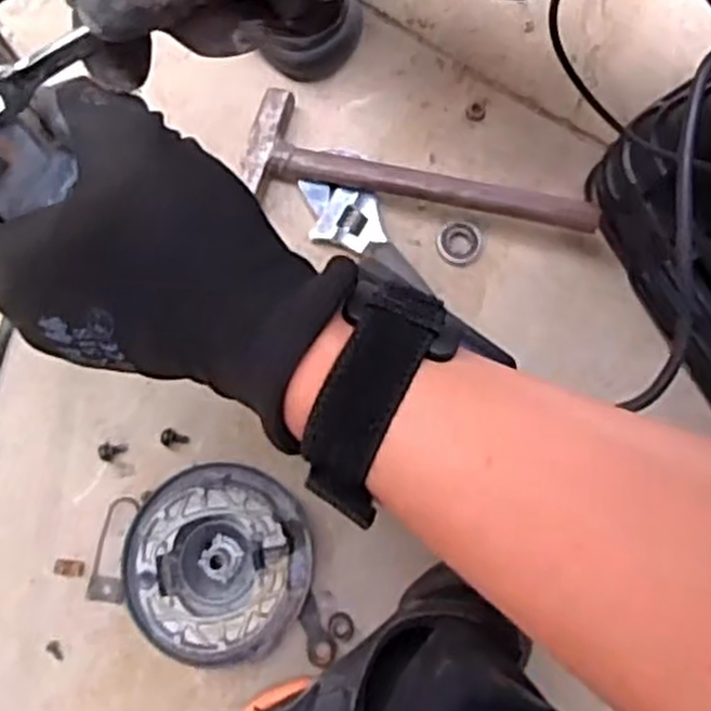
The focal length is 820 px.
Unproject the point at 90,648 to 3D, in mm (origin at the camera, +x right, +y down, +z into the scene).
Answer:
(-187, 197, 629)

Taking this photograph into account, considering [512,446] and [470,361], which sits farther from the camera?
[470,361]

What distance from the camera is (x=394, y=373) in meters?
0.23

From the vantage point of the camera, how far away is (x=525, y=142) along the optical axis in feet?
2.21

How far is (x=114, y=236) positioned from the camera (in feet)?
0.78

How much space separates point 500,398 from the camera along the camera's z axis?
0.762 ft

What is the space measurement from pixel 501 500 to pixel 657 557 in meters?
0.04

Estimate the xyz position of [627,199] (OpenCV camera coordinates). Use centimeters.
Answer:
(20.3, -12.0, 60.5)

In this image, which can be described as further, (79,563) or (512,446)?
(79,563)

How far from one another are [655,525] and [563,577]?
0.084ft

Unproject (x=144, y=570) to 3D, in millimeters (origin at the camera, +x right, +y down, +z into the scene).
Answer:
(-139, 134, 578)

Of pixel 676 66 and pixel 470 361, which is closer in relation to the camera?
pixel 470 361

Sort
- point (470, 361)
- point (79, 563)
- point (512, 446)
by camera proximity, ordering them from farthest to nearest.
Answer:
1. point (79, 563)
2. point (470, 361)
3. point (512, 446)

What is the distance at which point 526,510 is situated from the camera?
218 mm

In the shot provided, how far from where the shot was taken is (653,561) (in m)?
0.21

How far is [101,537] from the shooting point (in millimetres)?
632

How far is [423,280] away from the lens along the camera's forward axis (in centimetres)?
66.9

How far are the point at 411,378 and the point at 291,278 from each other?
0.05 meters

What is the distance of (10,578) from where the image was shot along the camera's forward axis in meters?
0.63

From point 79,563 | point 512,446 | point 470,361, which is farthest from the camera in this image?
point 79,563

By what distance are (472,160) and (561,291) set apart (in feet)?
0.43

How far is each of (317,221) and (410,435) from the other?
0.44m

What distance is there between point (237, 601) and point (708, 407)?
37.5cm
